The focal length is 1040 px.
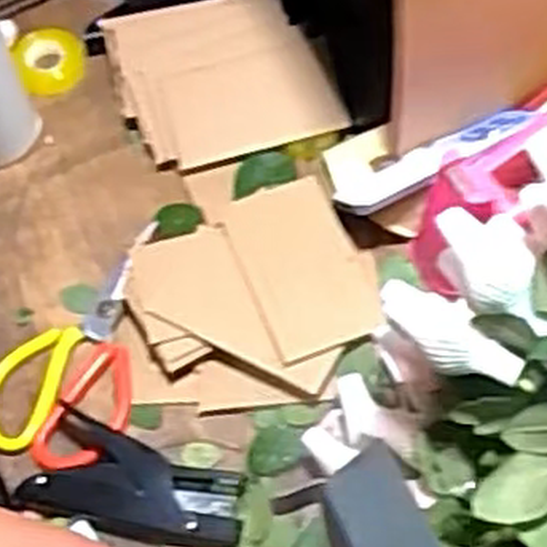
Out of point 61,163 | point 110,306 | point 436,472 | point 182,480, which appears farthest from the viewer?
point 61,163

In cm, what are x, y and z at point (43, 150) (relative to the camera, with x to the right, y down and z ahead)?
(-19.2, -10.1, 88.6)

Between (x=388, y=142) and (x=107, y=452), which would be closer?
(x=107, y=452)

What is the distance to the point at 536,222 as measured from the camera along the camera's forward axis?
2.020ft

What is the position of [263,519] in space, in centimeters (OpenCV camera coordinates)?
(-0.7, 16.7, 69.2)

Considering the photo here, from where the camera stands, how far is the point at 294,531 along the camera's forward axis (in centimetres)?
69.1

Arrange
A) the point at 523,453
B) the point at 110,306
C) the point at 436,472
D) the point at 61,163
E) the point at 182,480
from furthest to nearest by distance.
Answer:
1. the point at 61,163
2. the point at 110,306
3. the point at 182,480
4. the point at 436,472
5. the point at 523,453

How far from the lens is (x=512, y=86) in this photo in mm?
825

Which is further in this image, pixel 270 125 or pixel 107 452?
pixel 270 125

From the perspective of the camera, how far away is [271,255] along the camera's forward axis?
79.1 centimetres

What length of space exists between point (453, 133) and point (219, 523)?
0.362 m

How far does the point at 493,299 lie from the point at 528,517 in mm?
115

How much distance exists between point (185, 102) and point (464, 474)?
16.12 inches

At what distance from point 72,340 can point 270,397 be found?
0.524 ft

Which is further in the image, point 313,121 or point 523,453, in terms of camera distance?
point 313,121

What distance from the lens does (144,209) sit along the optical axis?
84.4 cm

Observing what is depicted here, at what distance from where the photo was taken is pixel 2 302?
80.6 centimetres

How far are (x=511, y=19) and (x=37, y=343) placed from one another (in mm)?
424

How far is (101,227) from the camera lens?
33.17 inches

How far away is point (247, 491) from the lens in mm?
691

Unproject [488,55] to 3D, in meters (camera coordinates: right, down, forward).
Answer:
(0.161, -0.162, 0.792)

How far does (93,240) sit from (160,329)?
12.7 centimetres

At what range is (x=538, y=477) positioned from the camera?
50.5cm
